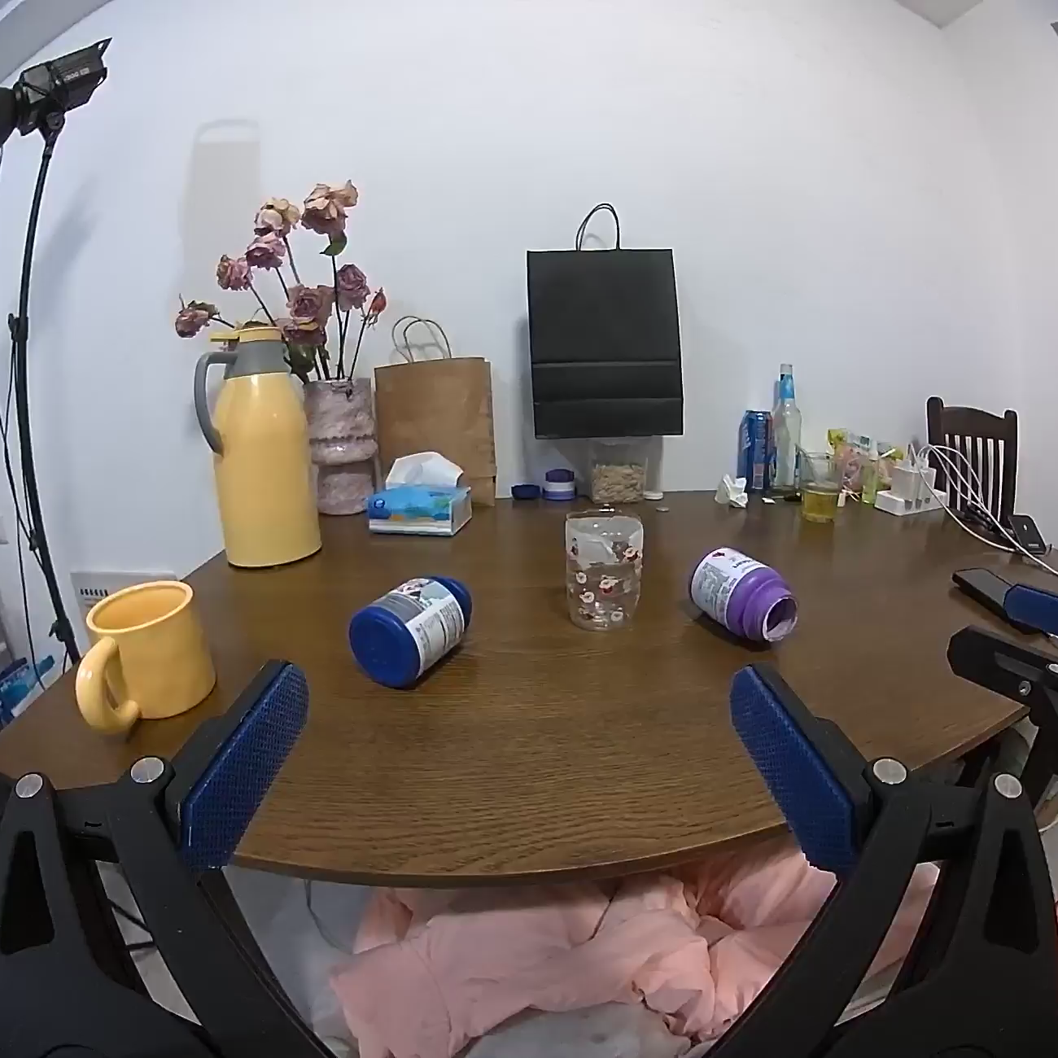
If the two vertical halves of the frame changed places, would the yellow mug be found to the right of the centre line?
yes
Would a gripper nudging the open purple bottle at (745,593) straight to the image's vertical midline push it right or left?
left
A hand reaching in from which edge of the photo is less likely to knock the yellow mug, left or right?
right
Turned upside down by a half turn, would the image show the yellow thermos in its left half?
no
If the camera pans left, does the yellow thermos leave the frame later or earlier than whatever is at the centre right now?
later
